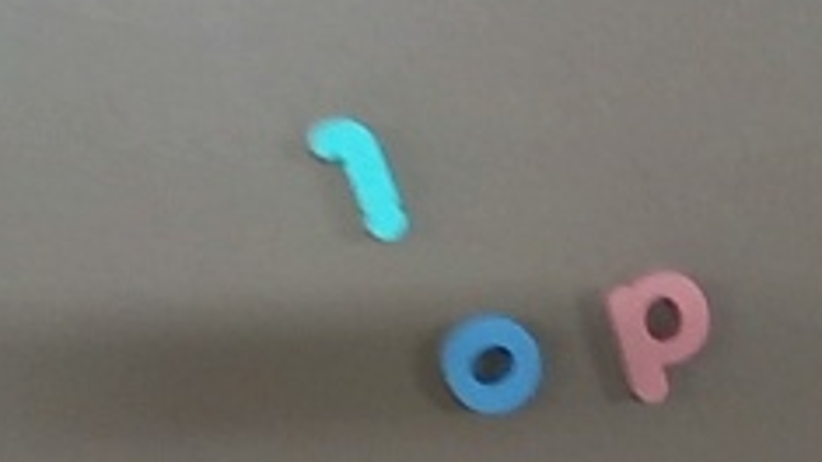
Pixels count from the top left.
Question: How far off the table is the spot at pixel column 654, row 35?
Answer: 0.0 centimeters.

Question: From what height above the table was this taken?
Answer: 34.3 centimeters.

